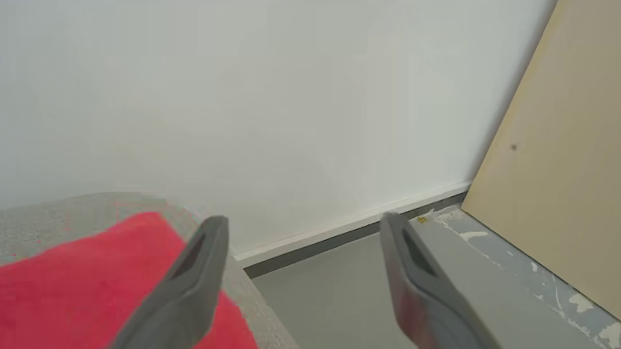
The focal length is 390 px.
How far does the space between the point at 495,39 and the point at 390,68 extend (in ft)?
0.79

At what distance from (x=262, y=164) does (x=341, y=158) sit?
0.475 feet

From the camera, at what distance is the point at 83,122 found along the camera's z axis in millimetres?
402

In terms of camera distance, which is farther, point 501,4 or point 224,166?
point 501,4

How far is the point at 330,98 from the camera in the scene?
1.815 feet

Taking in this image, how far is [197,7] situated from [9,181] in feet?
0.85

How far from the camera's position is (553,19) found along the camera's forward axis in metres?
0.72

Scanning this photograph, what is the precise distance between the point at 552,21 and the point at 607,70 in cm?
13.6

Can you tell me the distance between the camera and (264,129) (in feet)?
1.71

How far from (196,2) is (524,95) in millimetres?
655

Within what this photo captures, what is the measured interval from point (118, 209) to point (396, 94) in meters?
0.44

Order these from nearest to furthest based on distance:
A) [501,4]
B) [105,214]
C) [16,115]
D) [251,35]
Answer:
[105,214] → [16,115] → [251,35] → [501,4]

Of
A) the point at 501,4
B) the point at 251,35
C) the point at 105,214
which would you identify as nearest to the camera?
the point at 105,214

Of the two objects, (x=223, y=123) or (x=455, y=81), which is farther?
(x=455, y=81)

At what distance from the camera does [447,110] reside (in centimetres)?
70.8

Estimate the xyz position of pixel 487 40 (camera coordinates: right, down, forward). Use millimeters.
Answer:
(300, -226, 671)

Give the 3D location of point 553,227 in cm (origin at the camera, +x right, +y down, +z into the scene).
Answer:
(48.9, 10.5, 75.4)

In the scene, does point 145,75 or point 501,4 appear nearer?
point 145,75

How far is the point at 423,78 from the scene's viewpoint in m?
0.63

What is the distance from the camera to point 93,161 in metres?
0.42

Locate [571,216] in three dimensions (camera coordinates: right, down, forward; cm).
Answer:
(50.3, 8.1, 72.4)

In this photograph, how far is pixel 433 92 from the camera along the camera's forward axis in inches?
25.86

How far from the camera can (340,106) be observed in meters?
0.57
